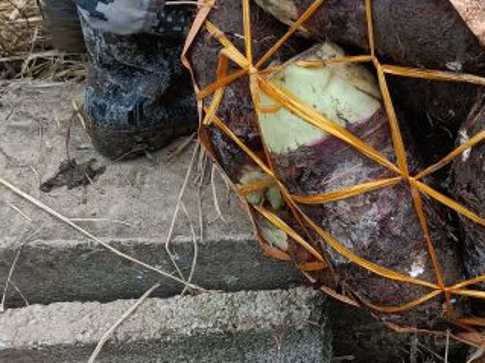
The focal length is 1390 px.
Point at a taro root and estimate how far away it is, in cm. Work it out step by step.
Position in the image: (350, 167)
Opposite edges: (292, 61), (429, 325)
Span in pixels = √((429 - 292)² + (325 - 61)²) = 297 px
Real span ≈ 27.7 cm
Distance = focal length × real span / span in pixels = 1390 × 27.7 / 297 = 129.6 cm
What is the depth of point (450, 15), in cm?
119.4
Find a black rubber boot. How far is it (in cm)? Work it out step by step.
Position in the image: (136, 93)
Opposite edges: (125, 35), (148, 151)
Span in pixels = √((148 - 125)² + (151 - 35)²) = 118 px
Real span ≈ 13.7 cm
Distance = focal length × real span / span in pixels = 1390 × 13.7 / 118 = 161.4 cm
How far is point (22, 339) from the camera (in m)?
1.552
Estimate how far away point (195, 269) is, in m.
1.615
